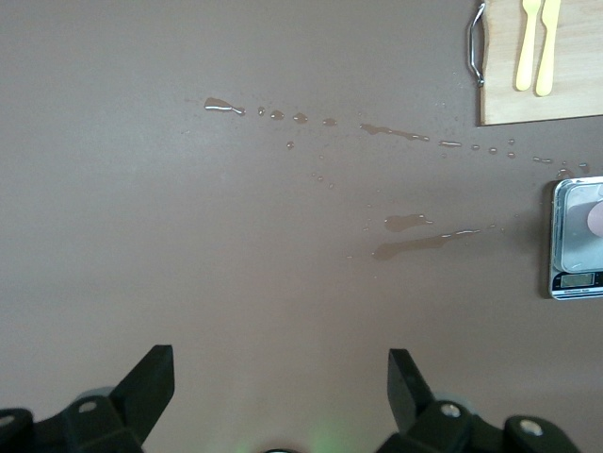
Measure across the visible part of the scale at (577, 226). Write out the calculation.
Real span: about 20.4 cm
Opposite edges: (576, 178), (576, 298)
Span in pixels = 298 - 178 = 120 px
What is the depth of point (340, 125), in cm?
57.5
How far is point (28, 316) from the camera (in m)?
0.640
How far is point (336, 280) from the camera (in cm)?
62.7
